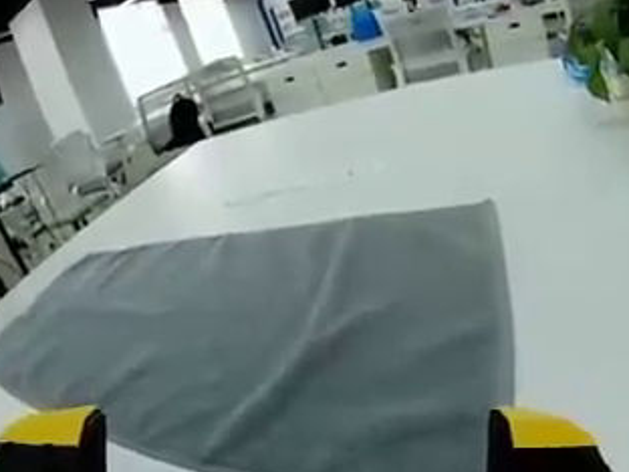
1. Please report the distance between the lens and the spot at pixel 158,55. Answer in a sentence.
Measured from the camera, the spot at pixel 158,55 is 5.37 meters away.
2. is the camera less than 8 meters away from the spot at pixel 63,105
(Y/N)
Y
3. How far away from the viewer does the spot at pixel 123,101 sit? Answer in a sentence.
Measured from the camera, the spot at pixel 123,101 is 4.46 meters away.
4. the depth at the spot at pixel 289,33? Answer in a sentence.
The spot at pixel 289,33 sits 5.89 meters from the camera.
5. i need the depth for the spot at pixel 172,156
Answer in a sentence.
Relative to the camera, the spot at pixel 172,156 sits at a depth of 2.89 meters.
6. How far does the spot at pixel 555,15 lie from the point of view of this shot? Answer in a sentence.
From where the picture was taken, the spot at pixel 555,15 is about 2.16 meters away.
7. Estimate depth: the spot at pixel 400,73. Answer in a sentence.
Judging by eye, the spot at pixel 400,73 is 2.66 meters from the camera.
